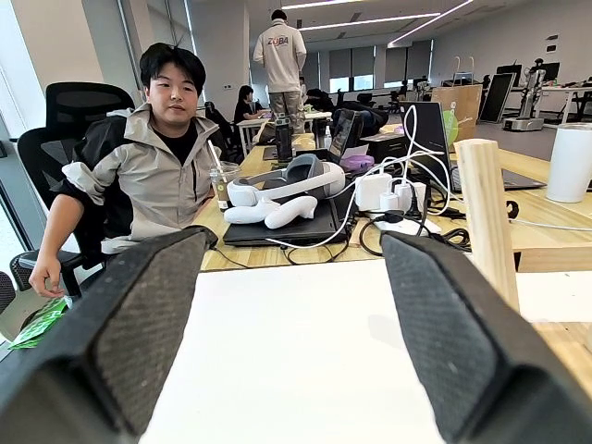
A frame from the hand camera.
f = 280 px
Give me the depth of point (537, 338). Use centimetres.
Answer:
4.7
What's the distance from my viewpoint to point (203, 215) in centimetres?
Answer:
80.3
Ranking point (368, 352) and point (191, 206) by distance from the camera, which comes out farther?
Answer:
point (191, 206)
